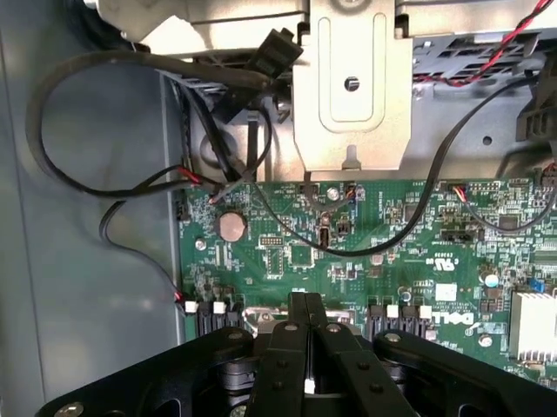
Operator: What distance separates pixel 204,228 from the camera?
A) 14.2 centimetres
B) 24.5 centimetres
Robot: B)
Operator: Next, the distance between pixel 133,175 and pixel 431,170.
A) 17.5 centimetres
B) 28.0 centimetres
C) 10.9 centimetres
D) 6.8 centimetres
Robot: A)
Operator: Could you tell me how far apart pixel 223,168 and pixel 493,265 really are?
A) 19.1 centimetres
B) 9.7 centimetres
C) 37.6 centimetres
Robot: A)
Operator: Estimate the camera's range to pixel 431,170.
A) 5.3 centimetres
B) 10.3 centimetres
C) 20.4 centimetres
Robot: C)
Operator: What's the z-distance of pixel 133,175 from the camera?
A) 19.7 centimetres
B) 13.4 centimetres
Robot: A)
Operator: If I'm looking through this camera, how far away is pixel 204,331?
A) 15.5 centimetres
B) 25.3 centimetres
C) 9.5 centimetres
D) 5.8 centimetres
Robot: B)
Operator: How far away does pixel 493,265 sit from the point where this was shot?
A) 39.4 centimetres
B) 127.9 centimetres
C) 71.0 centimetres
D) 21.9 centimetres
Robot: D)
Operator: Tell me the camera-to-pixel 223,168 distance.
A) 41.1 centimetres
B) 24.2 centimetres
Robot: B)
